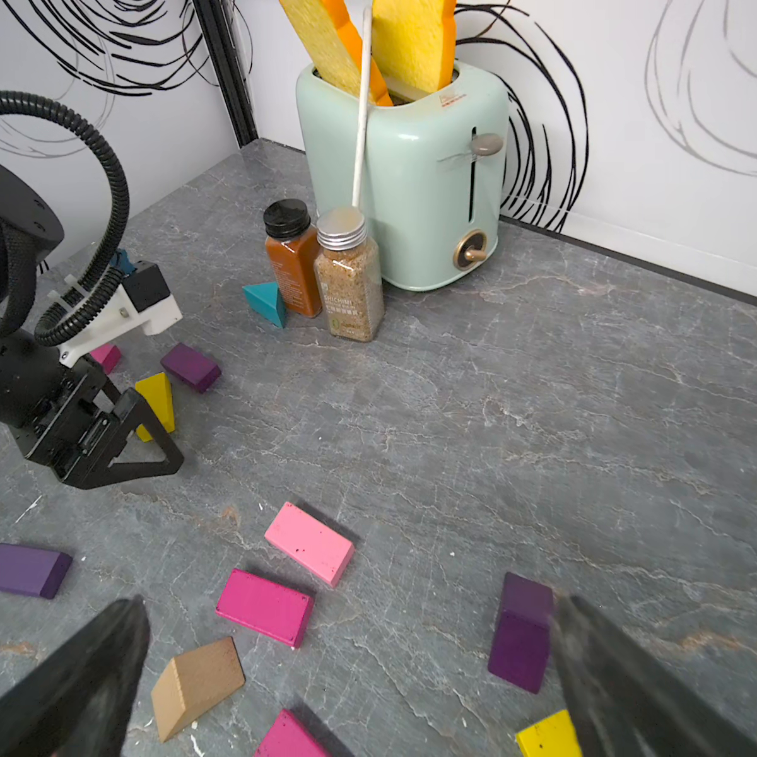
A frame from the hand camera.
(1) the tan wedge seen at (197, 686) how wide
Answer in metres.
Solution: about 0.04 metres
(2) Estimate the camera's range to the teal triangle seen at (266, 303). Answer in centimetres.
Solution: about 44 centimetres
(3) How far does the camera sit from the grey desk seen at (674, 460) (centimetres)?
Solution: about 31 centimetres
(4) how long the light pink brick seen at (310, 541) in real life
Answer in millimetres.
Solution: about 63 millimetres
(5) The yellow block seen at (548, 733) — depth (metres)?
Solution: about 0.22 metres
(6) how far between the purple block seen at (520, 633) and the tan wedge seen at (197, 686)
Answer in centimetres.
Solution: about 19 centimetres
